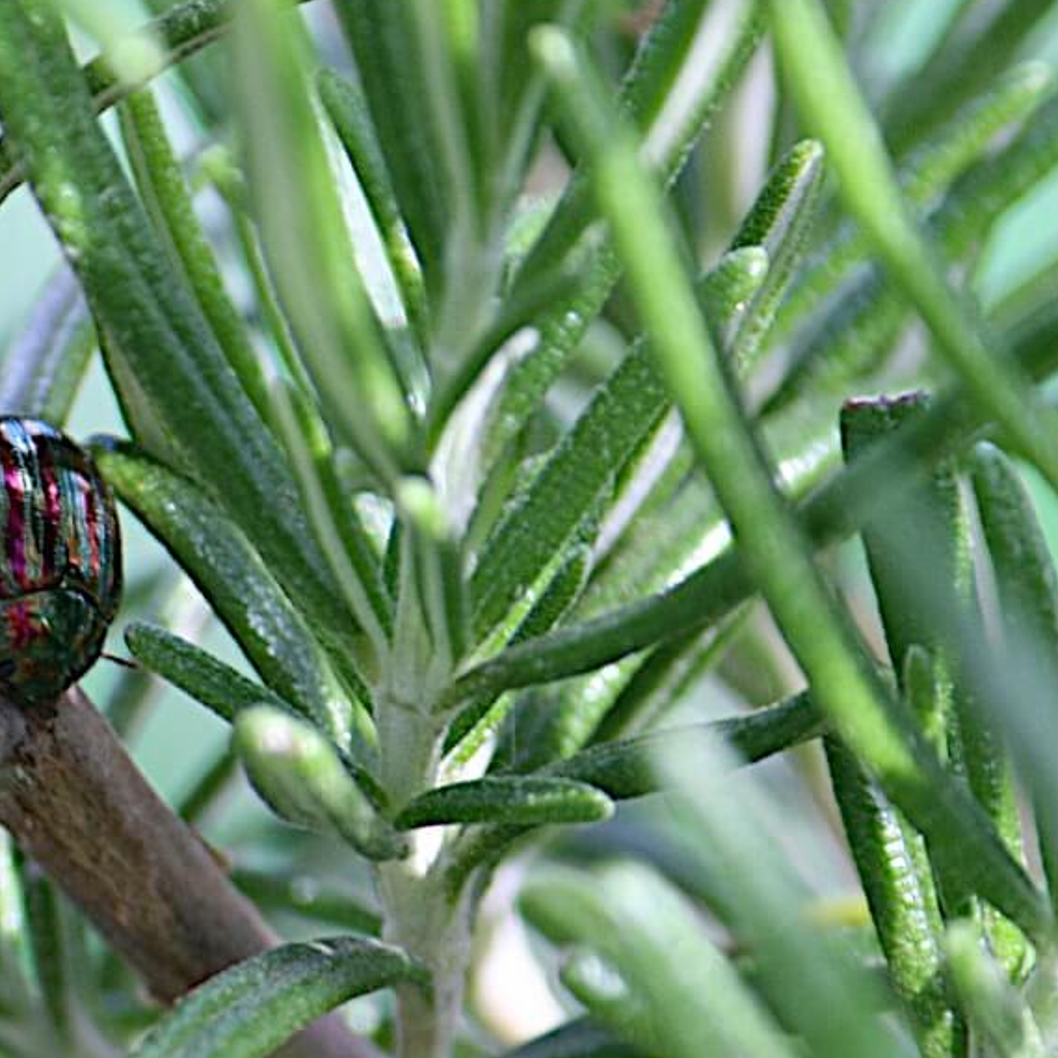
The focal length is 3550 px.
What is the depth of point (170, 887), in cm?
11.7
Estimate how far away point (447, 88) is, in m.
0.10
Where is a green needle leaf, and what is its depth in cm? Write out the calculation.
Pixel: (765, 502)
Edge pixels: (536, 45), (1021, 925)
Span in the image = √((1021 - 536)² + (925 - 45)²) = 1005 px
Actual span ≈ 2.5 cm
Depth = focal length · actual span / span in the image = 3550 · 2.5 / 1005 = 8.8 cm
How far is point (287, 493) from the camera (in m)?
0.11
